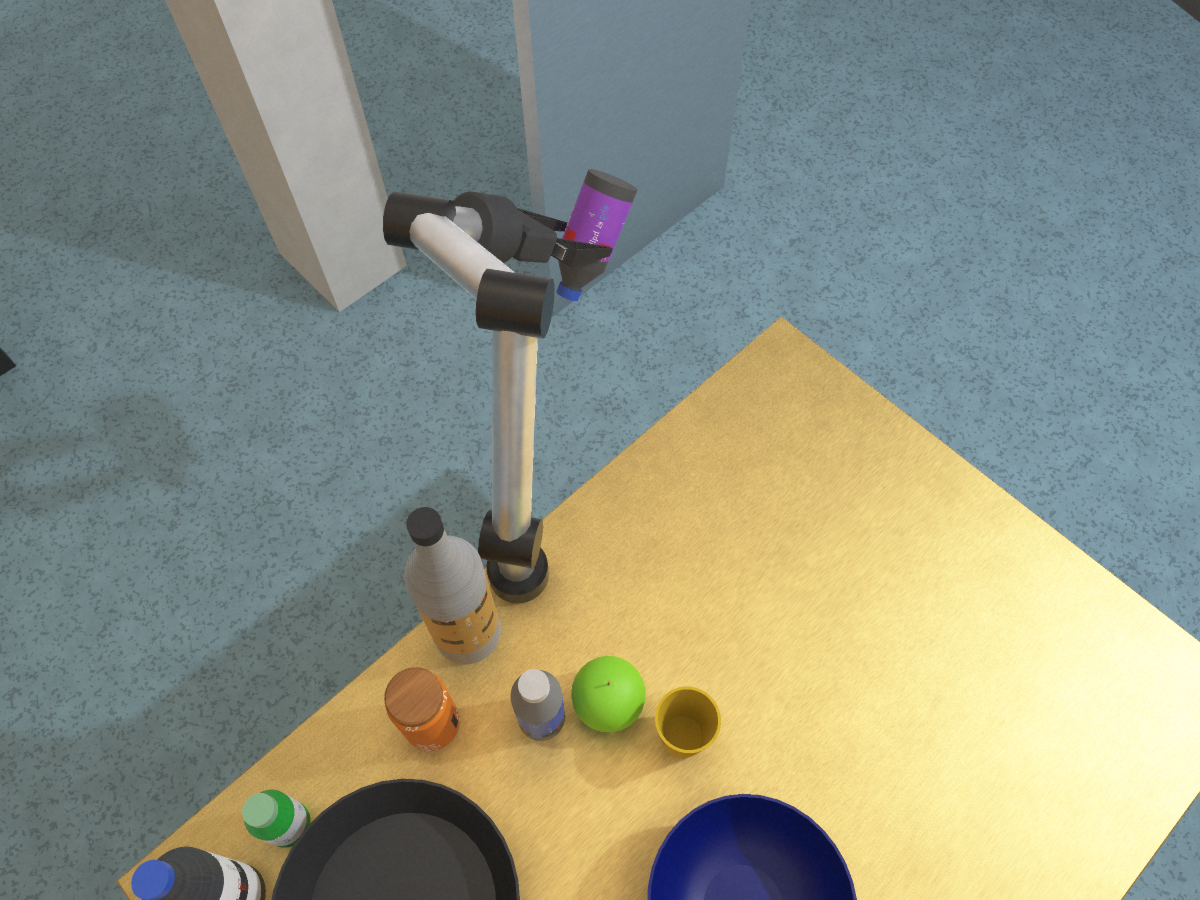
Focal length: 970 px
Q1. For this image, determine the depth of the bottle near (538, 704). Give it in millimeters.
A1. 952 mm

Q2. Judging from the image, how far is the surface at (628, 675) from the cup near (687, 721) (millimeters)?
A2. 96 mm

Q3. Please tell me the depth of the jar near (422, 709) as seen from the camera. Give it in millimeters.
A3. 943 mm

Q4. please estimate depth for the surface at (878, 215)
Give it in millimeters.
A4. 2181 mm

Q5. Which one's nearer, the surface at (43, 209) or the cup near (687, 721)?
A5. The cup near (687, 721)

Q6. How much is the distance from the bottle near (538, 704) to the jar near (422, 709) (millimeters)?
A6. 112 mm

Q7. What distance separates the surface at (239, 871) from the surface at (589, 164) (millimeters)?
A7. 1293 mm

